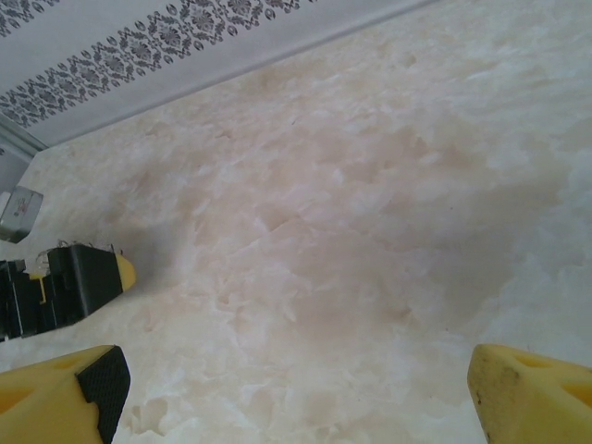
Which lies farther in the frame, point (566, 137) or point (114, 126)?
point (114, 126)

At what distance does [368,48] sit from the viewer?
406mm

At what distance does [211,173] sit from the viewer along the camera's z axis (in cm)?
42.2

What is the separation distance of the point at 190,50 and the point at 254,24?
0.110m

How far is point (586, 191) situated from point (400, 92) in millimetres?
182

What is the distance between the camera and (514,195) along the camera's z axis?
0.249 meters

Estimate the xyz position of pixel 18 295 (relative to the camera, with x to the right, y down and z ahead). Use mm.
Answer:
(-210, 53, 271)

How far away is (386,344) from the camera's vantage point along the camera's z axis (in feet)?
0.782

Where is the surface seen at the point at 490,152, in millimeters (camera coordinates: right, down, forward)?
(147, -56, 273)

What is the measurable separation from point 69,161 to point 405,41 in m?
0.573

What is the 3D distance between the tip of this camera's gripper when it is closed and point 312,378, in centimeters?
17.1

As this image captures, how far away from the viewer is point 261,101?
0.449 m

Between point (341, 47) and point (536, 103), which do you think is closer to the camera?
point (536, 103)

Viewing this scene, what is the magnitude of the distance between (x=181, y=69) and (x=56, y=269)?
15.18 inches

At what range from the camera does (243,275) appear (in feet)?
1.061

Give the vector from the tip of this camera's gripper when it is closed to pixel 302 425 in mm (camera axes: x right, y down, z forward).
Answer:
(3, 95, 143)

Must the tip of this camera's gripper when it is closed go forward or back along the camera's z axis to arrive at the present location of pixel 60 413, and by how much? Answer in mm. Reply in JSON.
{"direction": "back", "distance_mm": 24}

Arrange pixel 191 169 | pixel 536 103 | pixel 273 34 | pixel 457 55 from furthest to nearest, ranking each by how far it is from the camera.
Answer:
1. pixel 273 34
2. pixel 191 169
3. pixel 457 55
4. pixel 536 103

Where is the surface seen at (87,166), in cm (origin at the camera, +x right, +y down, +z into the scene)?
(-33.9, -9.6, 58.7)

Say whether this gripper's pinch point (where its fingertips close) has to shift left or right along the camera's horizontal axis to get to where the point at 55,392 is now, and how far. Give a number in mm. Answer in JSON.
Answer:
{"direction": "left", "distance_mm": 46}

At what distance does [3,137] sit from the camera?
71.4cm

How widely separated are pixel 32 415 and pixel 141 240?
0.381m

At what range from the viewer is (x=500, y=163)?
0.265m

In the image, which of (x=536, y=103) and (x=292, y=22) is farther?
(x=292, y=22)

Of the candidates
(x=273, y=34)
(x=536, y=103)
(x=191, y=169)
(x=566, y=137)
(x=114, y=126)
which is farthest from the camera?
(x=114, y=126)

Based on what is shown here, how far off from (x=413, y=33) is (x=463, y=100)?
0.405ft

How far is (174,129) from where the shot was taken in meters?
0.515
